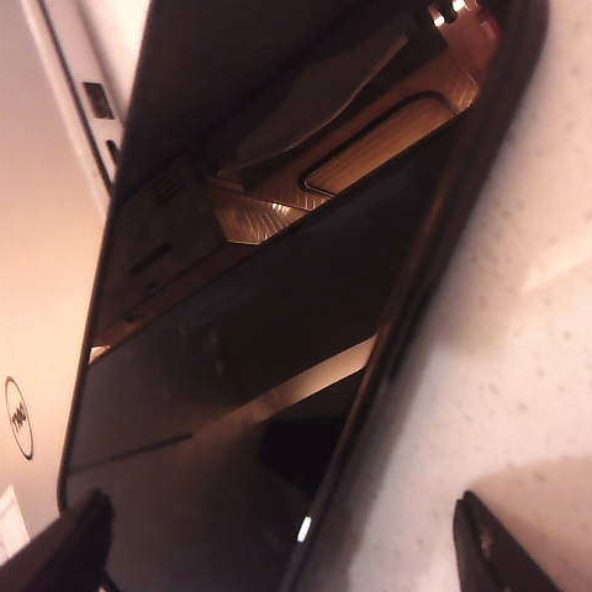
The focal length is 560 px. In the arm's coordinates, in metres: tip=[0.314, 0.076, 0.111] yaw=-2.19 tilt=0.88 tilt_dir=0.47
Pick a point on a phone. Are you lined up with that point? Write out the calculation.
Phone: at (304, 231)
Where the gripper would land if it went straight down: (384, 466)
Offset right in the picture ≈ -0.009 m
Offset up in the picture ≈ 0.047 m
Picture right, in the arm's axes = (cos(yaw), sin(yaw)) = (cos(-2.19), sin(-2.19)) = (-0.580, -0.814)
Picture up, in the arm's axes = (-sin(yaw), cos(yaw)) = (0.814, -0.580)
Move = offset right × picture right + offset up × picture up = -0.009 × (-0.580, -0.814) + 0.047 × (0.814, -0.580) = (0.043, -0.020) m
Target = tip + move = (0.314, 0.076) + (0.043, -0.020) = (0.357, 0.056) m
Length of the move = √(0.043² + (-0.020)²) = 0.047 m
Lined up (within 0.02 m)? 0.047 ≥ 0.02, so no
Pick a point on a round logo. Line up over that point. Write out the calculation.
Round logo: at (16, 407)
Where the gripper would land if it went straight down: (384, 466)
Offset right in the picture ≈ -0.190 m
Offset up in the picture ≈ -0.041 m, ignoring height (the point only appears above the landing spot because of the viewpoint)
Picture right, in the arm's axes = (cos(yaw), sin(yaw)) = (cos(-2.19), sin(-2.19)) = (-0.580, -0.814)
Picture up, in the arm's axes = (-sin(yaw), cos(yaw)) = (0.814, -0.580)
Move = offset right × picture right + offset up × picture up = -0.190 × (-0.580, -0.814) + (-0.041) × (0.814, -0.580) = (0.077, 0.178) m
Target = tip + move = (0.314, 0.076) + (0.077, 0.178) = (0.391, 0.254) m
Length of the move = √(0.077² + 0.178²) = 0.194 m
Already lined up (within 0.02 m)? 0.194 ≥ 0.02, so no
